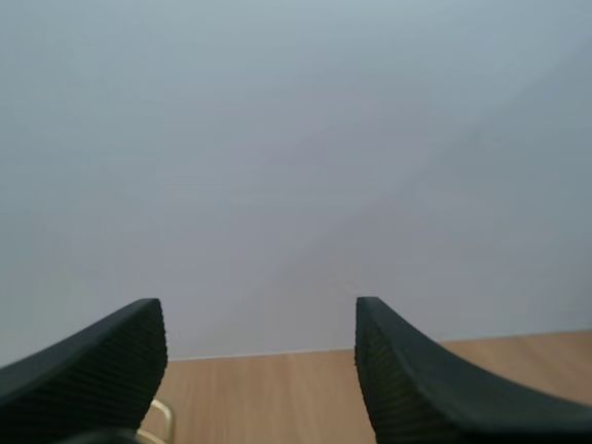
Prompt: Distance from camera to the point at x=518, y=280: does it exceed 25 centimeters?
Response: yep

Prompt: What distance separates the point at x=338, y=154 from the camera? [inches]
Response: About 18.1 inches.

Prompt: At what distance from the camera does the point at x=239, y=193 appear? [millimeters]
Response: Estimated at 462 millimeters.

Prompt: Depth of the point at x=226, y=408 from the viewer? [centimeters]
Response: Roughly 45.2 centimeters from the viewpoint.

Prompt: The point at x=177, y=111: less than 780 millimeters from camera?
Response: yep

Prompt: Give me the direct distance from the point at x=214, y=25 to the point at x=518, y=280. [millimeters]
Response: Somewhere around 507 millimeters.

